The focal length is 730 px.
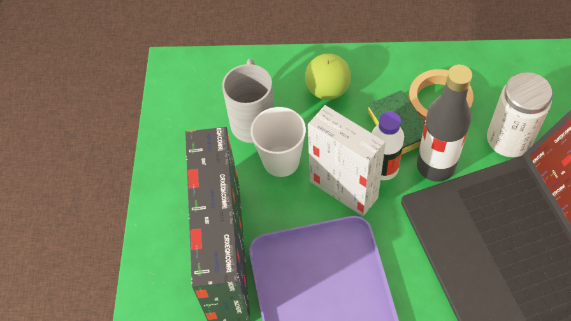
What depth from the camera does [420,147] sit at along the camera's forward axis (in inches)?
42.38

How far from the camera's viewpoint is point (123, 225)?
6.790 ft

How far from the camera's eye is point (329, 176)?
1059mm

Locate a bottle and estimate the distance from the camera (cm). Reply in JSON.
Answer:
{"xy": [392, 143], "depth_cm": 103.0}

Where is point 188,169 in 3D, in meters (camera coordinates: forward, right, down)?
(0.950, -0.126, 0.011)

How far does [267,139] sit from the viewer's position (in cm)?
112.4

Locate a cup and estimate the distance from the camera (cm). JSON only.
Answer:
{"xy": [278, 137], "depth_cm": 113.3}

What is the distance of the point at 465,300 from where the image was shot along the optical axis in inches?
39.45

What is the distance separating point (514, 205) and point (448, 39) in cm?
137.0

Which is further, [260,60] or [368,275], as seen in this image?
[260,60]

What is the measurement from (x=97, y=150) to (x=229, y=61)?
1073 mm

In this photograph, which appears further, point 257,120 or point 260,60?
point 260,60

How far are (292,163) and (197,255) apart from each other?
0.845 ft

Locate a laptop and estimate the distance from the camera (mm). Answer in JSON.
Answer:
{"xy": [503, 234], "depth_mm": 1047}

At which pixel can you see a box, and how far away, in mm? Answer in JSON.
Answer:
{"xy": [216, 227], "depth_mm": 906}

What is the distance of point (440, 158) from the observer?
1.051 metres

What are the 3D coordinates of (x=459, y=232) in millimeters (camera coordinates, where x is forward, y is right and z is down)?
(1053, 250, 104)

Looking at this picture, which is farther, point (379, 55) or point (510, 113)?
point (379, 55)

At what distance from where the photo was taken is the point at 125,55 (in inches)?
93.56

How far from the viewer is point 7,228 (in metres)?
2.081

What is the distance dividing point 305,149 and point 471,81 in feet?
0.987
